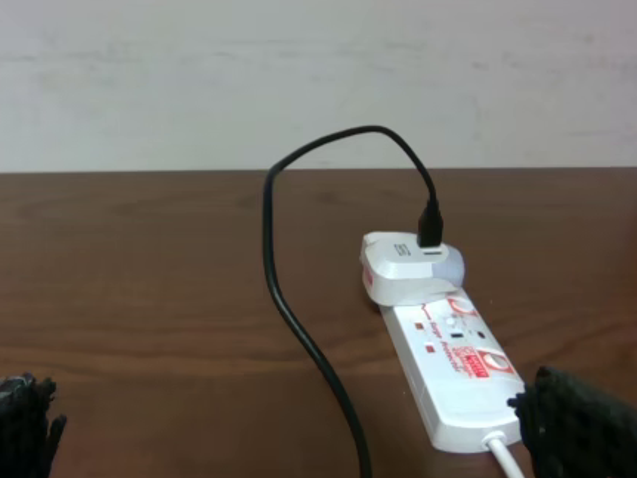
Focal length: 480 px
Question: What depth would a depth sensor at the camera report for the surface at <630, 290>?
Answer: ~419 mm

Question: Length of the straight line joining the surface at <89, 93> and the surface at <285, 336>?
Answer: ~392 mm

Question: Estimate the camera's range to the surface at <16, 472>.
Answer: ~79 mm

